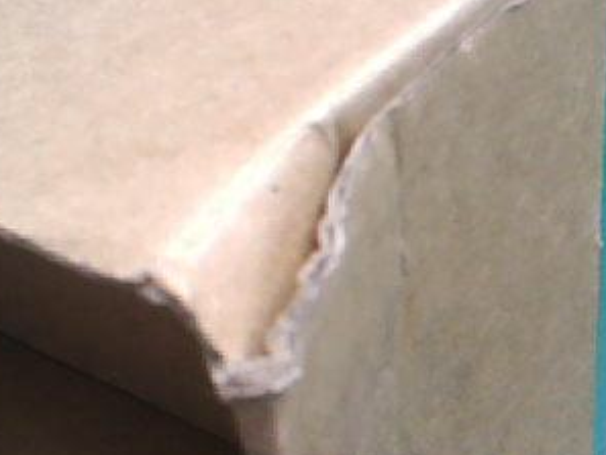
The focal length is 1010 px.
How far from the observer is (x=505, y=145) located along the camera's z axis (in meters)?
0.130

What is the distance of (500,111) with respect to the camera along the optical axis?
0.127 metres

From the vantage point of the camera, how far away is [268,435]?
90 millimetres

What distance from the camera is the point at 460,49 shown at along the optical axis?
116mm

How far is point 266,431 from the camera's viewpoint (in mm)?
90
